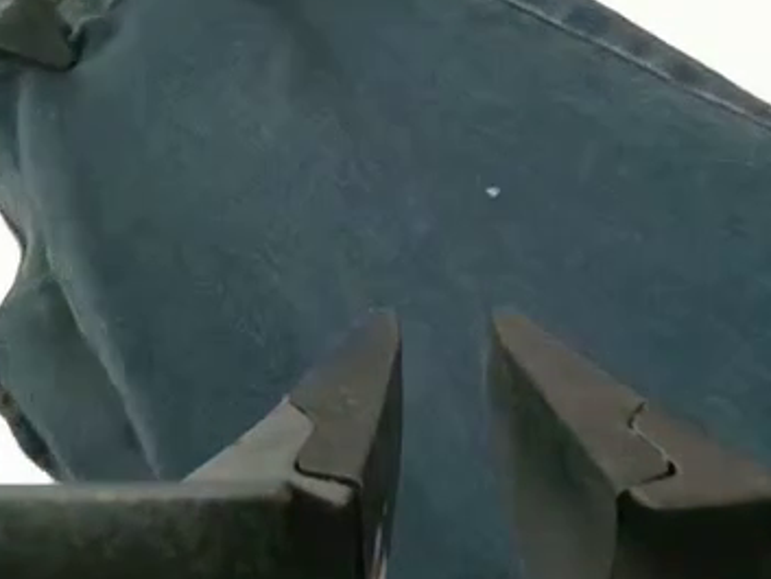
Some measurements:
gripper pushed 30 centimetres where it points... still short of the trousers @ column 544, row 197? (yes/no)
no
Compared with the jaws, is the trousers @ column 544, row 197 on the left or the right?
right
